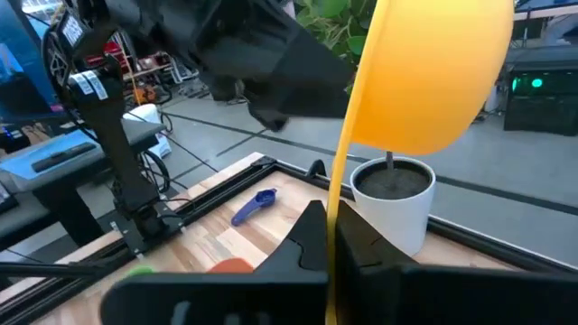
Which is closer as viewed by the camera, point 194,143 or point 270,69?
point 270,69

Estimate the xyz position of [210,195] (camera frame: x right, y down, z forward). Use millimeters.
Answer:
(-242, 88, 851)

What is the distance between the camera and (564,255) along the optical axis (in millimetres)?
1660

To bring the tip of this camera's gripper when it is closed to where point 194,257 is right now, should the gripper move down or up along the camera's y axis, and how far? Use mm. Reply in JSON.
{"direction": "down", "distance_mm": 186}

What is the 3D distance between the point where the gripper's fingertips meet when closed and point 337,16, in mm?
280

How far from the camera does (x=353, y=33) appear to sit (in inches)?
12.32

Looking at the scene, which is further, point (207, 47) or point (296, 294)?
point (207, 47)

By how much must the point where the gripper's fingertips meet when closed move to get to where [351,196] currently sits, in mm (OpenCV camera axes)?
(128, 56, 588)

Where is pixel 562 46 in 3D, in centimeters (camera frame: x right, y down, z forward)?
(251.6, -111.6, 271.4)

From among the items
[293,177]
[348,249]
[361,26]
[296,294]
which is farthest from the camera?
[293,177]

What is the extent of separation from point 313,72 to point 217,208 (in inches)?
27.07

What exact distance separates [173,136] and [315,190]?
4160 millimetres

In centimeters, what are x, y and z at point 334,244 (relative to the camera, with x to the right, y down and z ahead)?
(1.2, 2.3, 8.4)

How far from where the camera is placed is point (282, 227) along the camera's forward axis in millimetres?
670

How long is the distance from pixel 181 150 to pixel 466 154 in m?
3.353

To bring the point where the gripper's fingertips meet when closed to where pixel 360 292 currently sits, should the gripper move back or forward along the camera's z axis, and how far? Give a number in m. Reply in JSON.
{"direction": "back", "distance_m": 0.048}

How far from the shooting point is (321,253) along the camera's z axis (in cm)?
6.6

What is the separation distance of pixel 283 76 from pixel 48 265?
2.240 ft

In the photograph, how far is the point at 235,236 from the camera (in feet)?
2.231

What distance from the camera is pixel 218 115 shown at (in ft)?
16.522

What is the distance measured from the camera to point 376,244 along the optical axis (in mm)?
71

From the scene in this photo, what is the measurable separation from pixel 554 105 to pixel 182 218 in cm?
324.8

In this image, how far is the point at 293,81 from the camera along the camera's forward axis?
17.7 cm

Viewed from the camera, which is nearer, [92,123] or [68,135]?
[92,123]

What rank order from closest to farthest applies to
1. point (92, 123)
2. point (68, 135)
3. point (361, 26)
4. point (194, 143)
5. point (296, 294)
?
point (296, 294), point (361, 26), point (92, 123), point (68, 135), point (194, 143)

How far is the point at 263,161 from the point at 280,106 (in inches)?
29.96

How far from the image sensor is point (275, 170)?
0.937 m
